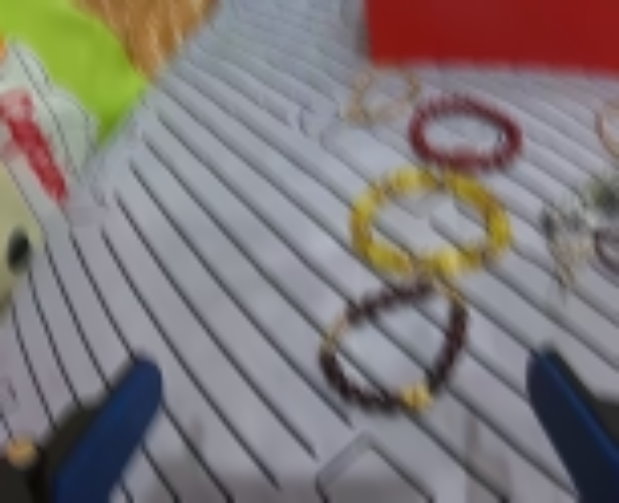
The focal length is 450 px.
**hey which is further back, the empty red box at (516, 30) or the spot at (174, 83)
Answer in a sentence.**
As for the empty red box at (516, 30) and the spot at (174, 83), the farther away is the spot at (174, 83).

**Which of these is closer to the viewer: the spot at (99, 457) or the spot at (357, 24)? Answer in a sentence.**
The spot at (99, 457) and the spot at (357, 24) differ in depth, and the closer of them is the spot at (99, 457).

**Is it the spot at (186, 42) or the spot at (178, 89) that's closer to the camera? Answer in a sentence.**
Of the spot at (186, 42) and the spot at (178, 89), the one in front from the camera's view is the spot at (178, 89).

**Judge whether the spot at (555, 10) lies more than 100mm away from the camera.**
yes

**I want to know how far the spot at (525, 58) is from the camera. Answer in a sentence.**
The camera is separated from the spot at (525, 58) by 264mm.

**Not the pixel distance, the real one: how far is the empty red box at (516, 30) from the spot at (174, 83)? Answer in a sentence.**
The distance from the empty red box at (516, 30) to the spot at (174, 83) is 257mm.

